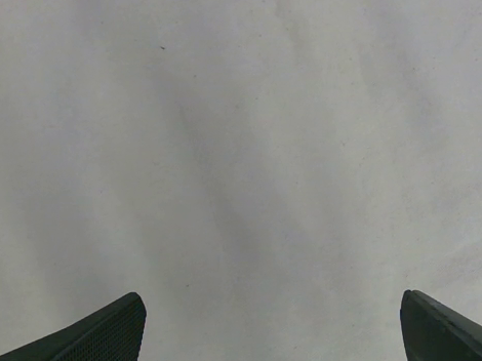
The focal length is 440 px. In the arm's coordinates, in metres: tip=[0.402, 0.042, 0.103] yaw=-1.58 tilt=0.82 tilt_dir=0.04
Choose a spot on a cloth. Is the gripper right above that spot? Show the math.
Cloth: pixel (263, 160)
Going straight down, the gripper lands at: (278, 274)
Gap right in the image ≈ -0.008 m
Gap up in the image ≈ 0.059 m
Image right, in the arm's axes = (cos(yaw), sin(yaw)) = (cos(-1.58), sin(-1.58)) = (-0.009, -1.000)
Image up, in the arm's axes = (-sin(yaw), cos(yaw)) = (1.000, -0.009)
Move = gap right × image right + gap up × image up = -0.008 × (-0.009, -1.000) + 0.059 × (1.000, -0.009) = (0.059, 0.007) m
New position = tip + move = (0.402, 0.042) + (0.059, 0.007) = (0.461, 0.049) m
Length of the move = √(0.059² + 0.007²) = 0.059 m
Lined up (within 0.02 m)? 0.059 ≥ 0.02, so no
